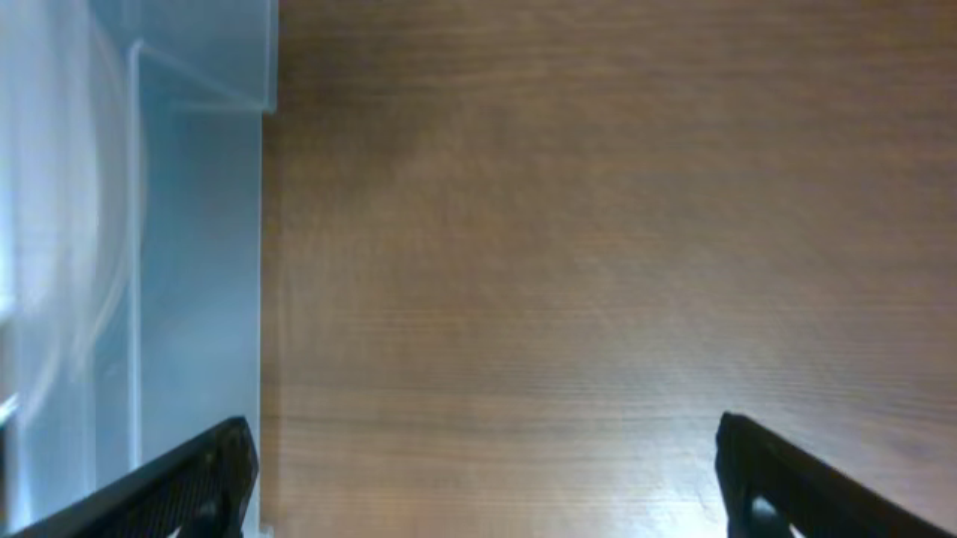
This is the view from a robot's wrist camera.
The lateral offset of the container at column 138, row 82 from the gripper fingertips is 163 millimetres left.
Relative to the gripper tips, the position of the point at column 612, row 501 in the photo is lower.
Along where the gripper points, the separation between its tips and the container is 174 millimetres.
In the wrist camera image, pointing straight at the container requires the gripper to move up.
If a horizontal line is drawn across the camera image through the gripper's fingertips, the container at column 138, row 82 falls above it.
